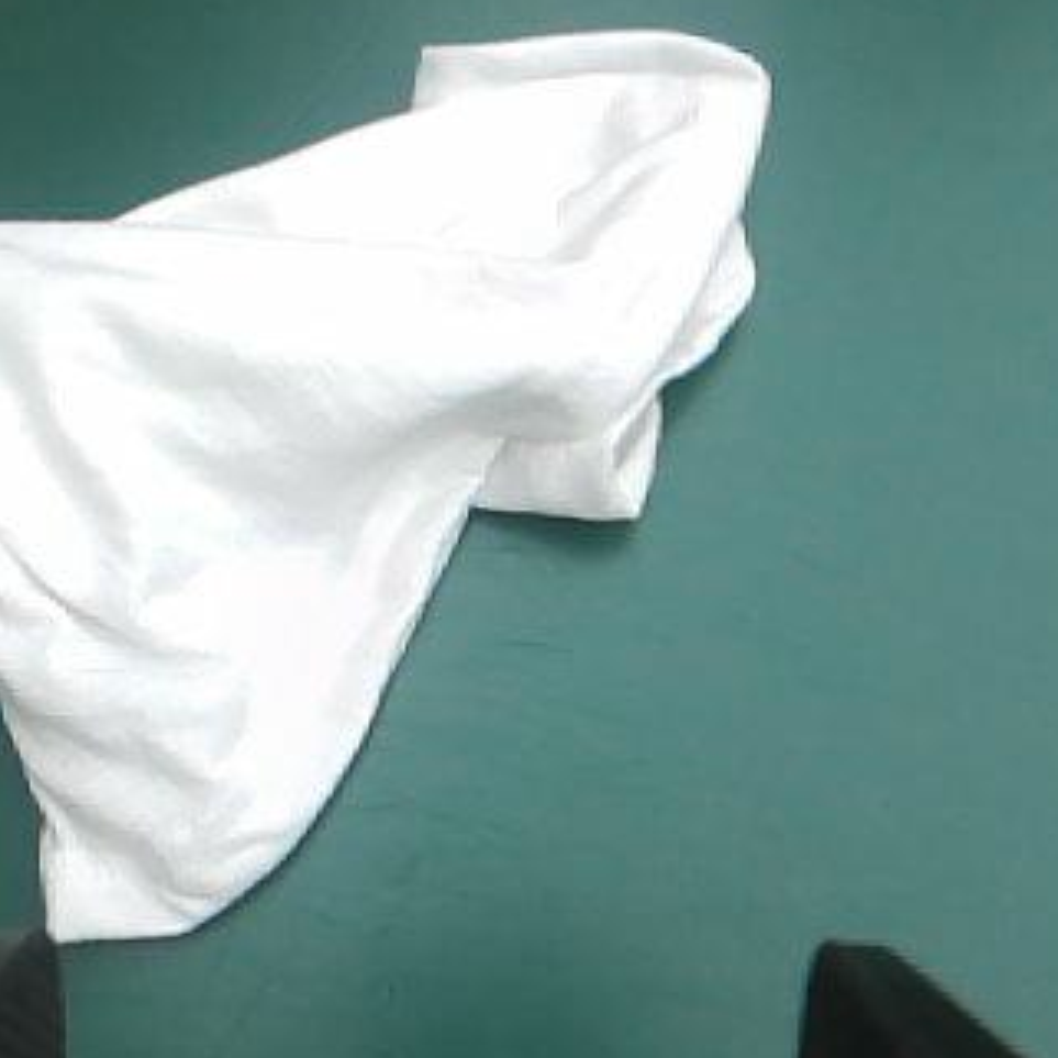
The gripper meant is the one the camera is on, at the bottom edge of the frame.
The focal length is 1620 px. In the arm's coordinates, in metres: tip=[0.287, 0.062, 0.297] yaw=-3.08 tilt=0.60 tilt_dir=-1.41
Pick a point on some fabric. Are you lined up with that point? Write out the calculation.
Fabric: pixel (186, 440)
Going straight down, the gripper lands at: (478, 1036)
Gap right in the picture ≈ -0.065 m
Gap up in the picture ≈ 0.123 m
Picture right, in the arm's axes = (cos(yaw), sin(yaw)) = (cos(-3.08), sin(-3.08)) = (-0.998, -0.062)
Picture up, in the arm's axes = (-sin(yaw), cos(yaw)) = (0.062, -0.998)
Move = gap right * picture right + gap up * picture up = -0.065 * (-0.998, -0.062) + 0.123 * (0.062, -0.998) = (0.072, -0.119) m
Target = tip + move = (0.287, 0.062) + (0.072, -0.119) = (0.359, -0.057) m
Length of the move = sqrt(0.072^2 + (-0.119)^2) = 0.139 m
Lined up (within 0.02 m)? 0.139 >= 0.02, so no
